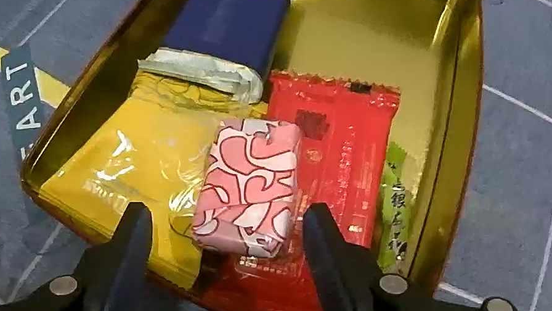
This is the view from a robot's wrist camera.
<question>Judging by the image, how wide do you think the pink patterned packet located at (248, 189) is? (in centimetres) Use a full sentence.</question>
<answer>Measured across, the pink patterned packet located at (248, 189) comes to 3.3 cm.</answer>
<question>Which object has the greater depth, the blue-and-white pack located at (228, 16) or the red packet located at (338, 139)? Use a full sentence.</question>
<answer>Depth comparison of the blue-and-white pack located at (228, 16) and the red packet located at (338, 139): the farther is the blue-and-white pack.</answer>
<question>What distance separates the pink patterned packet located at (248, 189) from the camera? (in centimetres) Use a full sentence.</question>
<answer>Along the camera's viewing axis, the pink patterned packet located at (248, 189) is 12.3 cm out.</answer>
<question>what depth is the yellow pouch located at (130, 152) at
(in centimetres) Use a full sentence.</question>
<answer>The yellow pouch located at (130, 152) sits 15.2 cm from the camera.</answer>
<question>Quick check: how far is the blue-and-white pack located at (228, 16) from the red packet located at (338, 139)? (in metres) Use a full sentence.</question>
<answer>distance from the blue-and-white pack located at (228, 16) to the red packet located at (338, 139) is roughly 0.088 m</answer>
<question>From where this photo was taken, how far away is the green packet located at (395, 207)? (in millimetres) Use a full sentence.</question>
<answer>The green packet located at (395, 207) lies at roughly 151 mm from the camera.</answer>
